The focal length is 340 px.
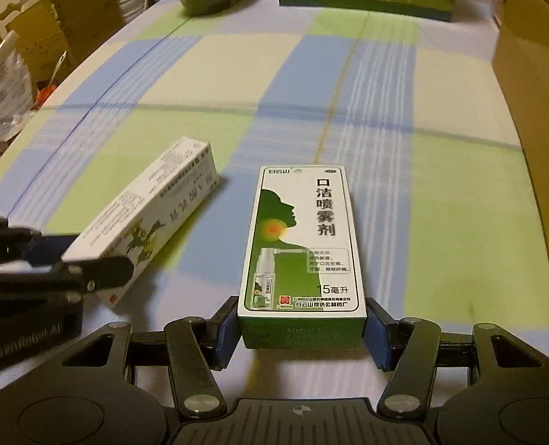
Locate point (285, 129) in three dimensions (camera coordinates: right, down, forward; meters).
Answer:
(0.009, -0.082, 0.293)

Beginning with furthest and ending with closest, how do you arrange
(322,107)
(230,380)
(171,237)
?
(322,107) → (171,237) → (230,380)

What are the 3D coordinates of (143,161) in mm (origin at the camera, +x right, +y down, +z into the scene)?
(-120, -56, 294)

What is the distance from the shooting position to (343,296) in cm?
13.0

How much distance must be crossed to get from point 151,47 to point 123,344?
1.605ft

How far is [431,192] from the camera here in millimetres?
235

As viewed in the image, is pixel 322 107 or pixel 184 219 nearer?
pixel 184 219

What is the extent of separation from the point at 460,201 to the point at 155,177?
0.217 meters

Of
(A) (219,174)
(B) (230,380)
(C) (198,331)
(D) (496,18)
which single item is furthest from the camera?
(D) (496,18)

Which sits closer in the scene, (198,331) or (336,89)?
(198,331)

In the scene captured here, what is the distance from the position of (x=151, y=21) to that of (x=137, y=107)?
0.300 m

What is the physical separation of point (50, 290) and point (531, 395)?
0.510 feet

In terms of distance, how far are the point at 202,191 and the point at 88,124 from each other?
0.713 feet

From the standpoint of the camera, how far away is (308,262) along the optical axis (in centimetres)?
14.3

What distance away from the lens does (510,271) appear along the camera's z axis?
0.617 feet

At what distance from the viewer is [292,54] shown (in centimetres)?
37.3

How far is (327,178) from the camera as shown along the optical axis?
180mm

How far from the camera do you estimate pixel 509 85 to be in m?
0.276

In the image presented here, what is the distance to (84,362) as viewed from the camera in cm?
7.3

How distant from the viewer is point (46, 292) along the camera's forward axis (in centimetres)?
11.1

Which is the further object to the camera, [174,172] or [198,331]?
[174,172]

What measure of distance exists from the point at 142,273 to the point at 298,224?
0.411ft

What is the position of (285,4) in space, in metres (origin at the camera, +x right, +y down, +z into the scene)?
(0.012, -0.352, 0.472)
